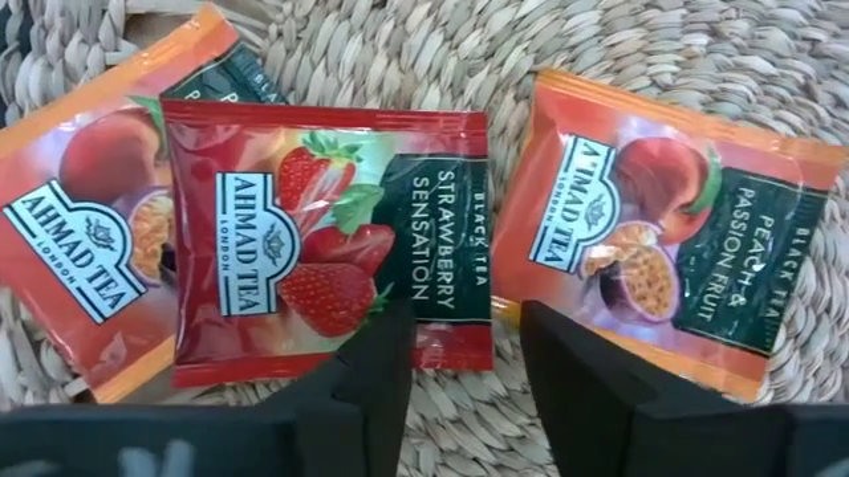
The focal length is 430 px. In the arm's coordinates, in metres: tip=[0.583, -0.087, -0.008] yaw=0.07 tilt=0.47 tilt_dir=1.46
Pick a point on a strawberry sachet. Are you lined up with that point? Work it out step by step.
Strawberry sachet: pixel (325, 245)
Spot straight below the gripper: (471, 315)
Gap right in the picture ≈ -0.035 m
Gap up in the picture ≈ 0.016 m
Picture right, in the arm's axes = (cos(yaw), sin(yaw)) = (cos(0.07), sin(0.07)) = (0.998, 0.070)
Picture up, in the arm's axes = (-sin(yaw), cos(yaw)) = (-0.070, 0.998)
Move = gap right × picture right + gap up × picture up = -0.035 × (0.998, 0.070) + 0.016 × (-0.070, 0.998) = (-0.036, 0.014) m
Target = tip + move = (0.583, -0.087) + (-0.036, 0.014) = (0.547, -0.073) m
Length of the move = √((-0.036)² + 0.014²) = 0.039 m
Lined up (within 0.02 m)? 0.039 ≥ 0.02, so no
